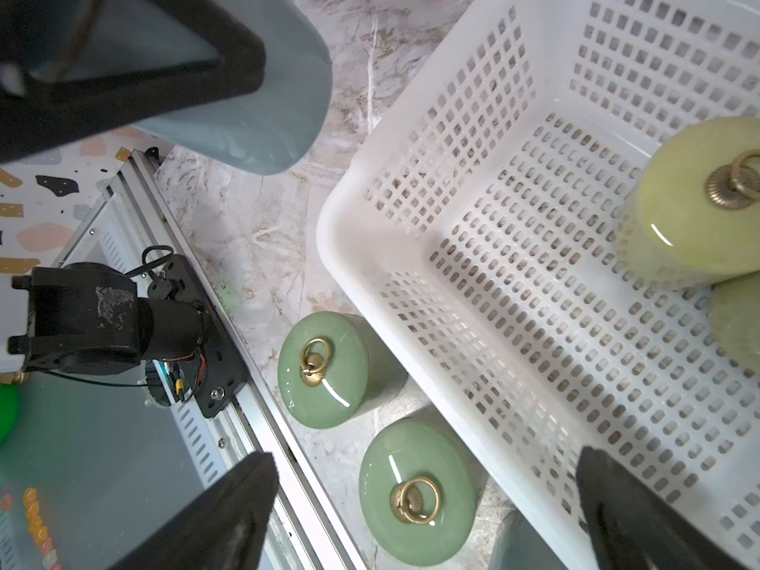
<question>How far left or right should I steer the arm to line up with the white lattice basket located at [554, 358]? Measure in inches. Count right as positive.</question>
<answer>4.0</answer>
<question>how far do the fingers have to go forward to get to the white lattice basket located at [554, 358]
Measure in inches.</question>
<answer>5.8</answer>
<question>From fingertips to the canister located at [341, 372], what's the distance? Measure in inches.</question>
<answer>5.6</answer>
